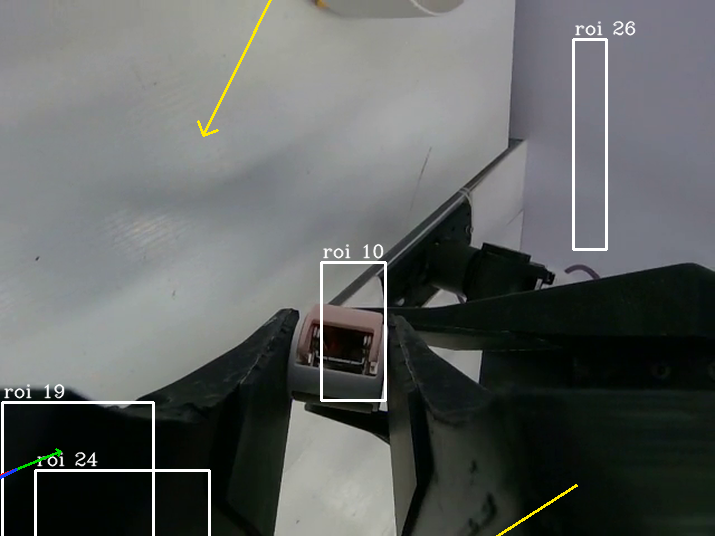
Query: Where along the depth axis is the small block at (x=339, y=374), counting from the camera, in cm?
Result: approximately 12.1 centimeters
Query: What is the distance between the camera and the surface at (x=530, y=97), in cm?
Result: approximately 65.9 centimeters
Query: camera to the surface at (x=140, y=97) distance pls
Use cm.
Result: approximately 25.0 centimeters
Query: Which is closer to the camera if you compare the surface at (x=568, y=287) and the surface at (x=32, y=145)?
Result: the surface at (x=568, y=287)
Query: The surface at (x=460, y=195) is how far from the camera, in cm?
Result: approximately 59.4 centimeters
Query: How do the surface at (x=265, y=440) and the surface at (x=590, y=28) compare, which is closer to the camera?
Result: the surface at (x=265, y=440)
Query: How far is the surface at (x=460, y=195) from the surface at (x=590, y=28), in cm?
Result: approximately 26.9 centimeters
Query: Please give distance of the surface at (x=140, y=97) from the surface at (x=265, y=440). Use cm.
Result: approximately 22.8 centimeters
